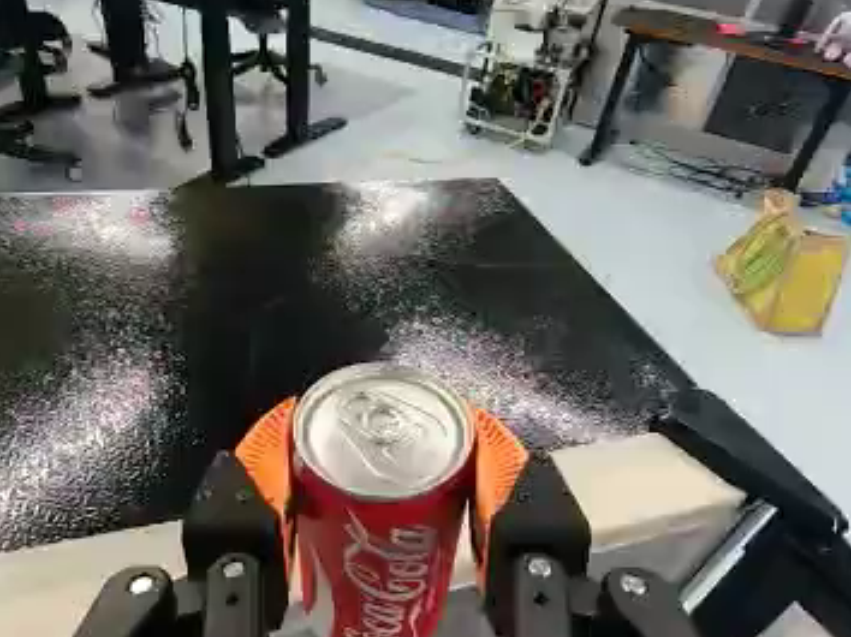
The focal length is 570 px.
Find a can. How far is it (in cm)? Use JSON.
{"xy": [378, 431], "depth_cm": 17.3}
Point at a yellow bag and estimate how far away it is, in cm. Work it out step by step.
Position in the image: (780, 270)
Opposite edges: (745, 237), (831, 303)
Span in the image = √((831 - 745)² + (303 - 237)²) = 108 px
Physical span ≈ 35.2 cm
Distance = focal length · physical span / span in the image = 570 · 35.2 / 108 = 185.8 cm
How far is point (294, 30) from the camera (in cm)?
236.3
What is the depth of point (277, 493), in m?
0.149
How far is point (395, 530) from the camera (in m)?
0.162
